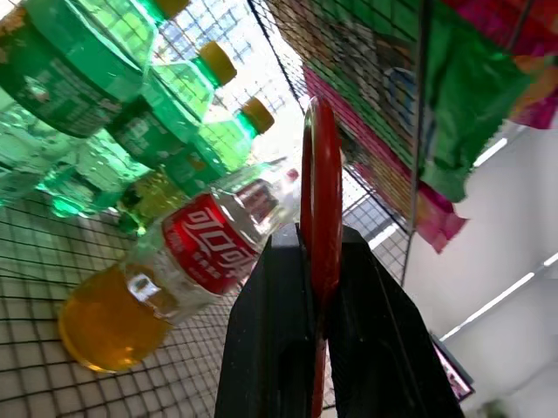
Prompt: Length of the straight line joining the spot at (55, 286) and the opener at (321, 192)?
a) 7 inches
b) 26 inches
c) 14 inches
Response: a

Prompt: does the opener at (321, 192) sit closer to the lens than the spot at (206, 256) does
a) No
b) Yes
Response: b

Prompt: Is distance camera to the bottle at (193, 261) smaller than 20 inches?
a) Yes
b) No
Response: a

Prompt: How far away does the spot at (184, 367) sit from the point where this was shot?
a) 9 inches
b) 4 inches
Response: a

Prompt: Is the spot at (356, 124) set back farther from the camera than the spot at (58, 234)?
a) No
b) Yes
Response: b

